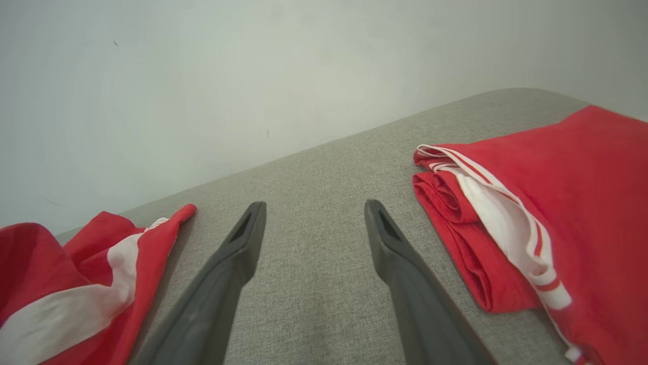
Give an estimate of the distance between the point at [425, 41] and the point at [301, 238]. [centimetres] 42.5 centimetres
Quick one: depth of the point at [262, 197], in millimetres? 280 millimetres
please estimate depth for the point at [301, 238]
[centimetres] 21.1 centimetres
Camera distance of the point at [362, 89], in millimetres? 476 millimetres
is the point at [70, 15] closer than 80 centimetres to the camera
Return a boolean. true
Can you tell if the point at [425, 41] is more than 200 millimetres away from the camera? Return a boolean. true
